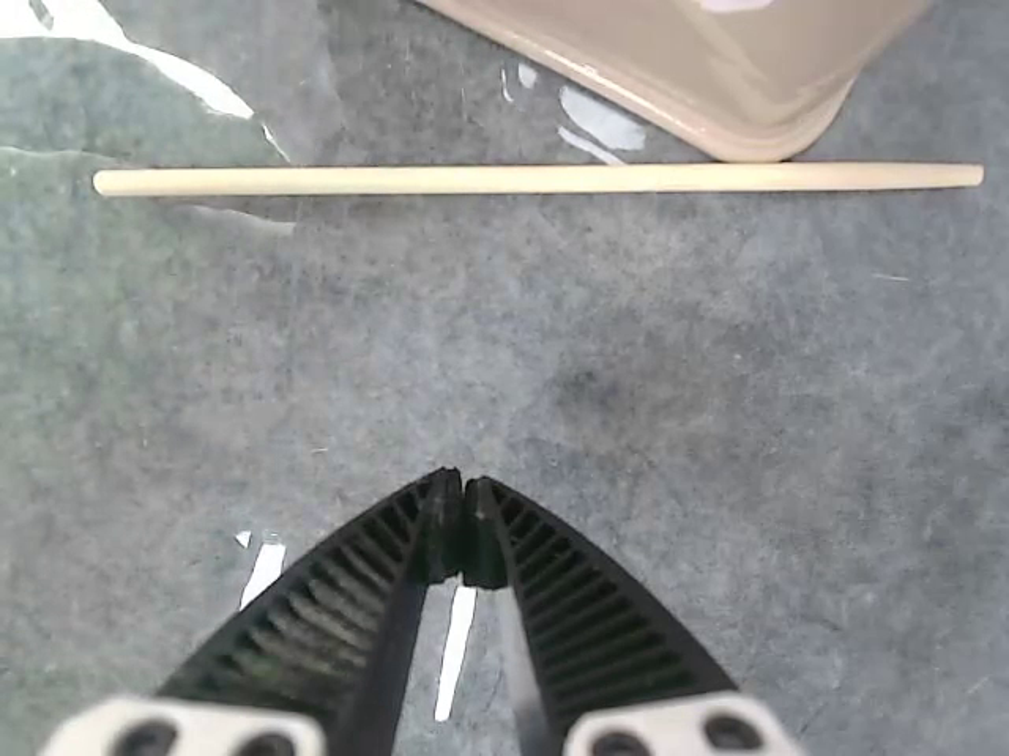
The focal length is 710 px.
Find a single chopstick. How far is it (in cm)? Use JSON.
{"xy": [536, 180], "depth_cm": 15.9}
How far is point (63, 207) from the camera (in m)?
0.172
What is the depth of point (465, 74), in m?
0.162
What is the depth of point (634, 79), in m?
0.158
